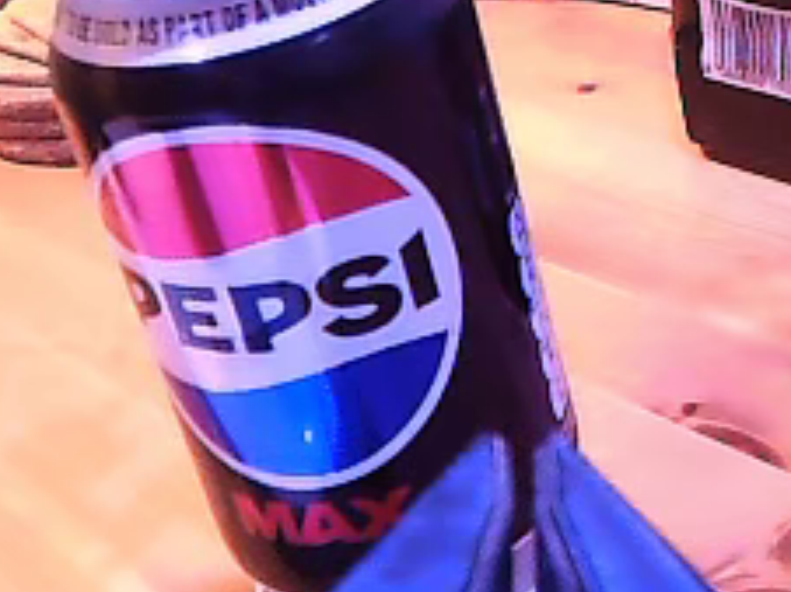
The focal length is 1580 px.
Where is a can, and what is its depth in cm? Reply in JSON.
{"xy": [281, 106], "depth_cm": 21.5}
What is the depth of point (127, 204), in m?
0.232
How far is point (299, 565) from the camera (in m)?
0.251
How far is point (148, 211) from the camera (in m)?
0.229
